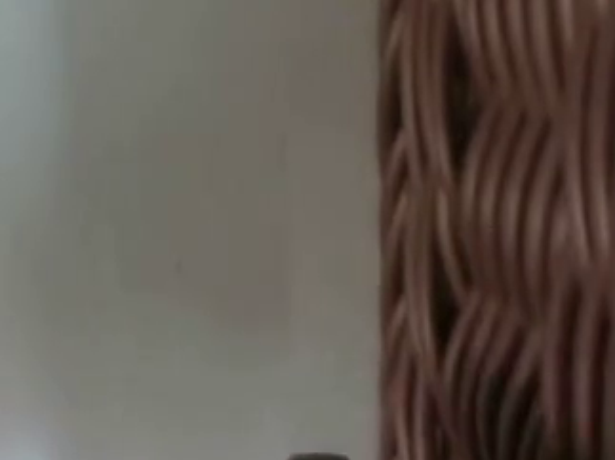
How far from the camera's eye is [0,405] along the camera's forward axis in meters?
0.141

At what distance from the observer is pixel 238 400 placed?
0.160 meters

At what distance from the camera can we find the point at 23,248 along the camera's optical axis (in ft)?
0.458

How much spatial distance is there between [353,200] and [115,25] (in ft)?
0.141

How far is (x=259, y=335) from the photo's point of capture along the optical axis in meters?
0.160

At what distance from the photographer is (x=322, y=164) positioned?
161mm

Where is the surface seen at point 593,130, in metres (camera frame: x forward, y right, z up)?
(0.099, 0.024, 0.008)

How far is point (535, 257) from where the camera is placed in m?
0.107

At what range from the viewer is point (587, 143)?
10.0cm

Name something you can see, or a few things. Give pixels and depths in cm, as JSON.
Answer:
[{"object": "woven basket wall", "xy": [572, 213], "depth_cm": 10.2}]

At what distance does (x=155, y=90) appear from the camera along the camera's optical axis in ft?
0.478

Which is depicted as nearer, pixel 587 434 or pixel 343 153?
pixel 587 434

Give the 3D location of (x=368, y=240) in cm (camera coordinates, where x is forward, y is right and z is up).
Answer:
(16.6, 0.9, -0.1)

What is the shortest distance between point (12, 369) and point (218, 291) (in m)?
0.029

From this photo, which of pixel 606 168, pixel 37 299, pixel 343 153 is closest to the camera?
pixel 606 168

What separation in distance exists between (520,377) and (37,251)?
6.2cm

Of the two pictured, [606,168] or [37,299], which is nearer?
[606,168]
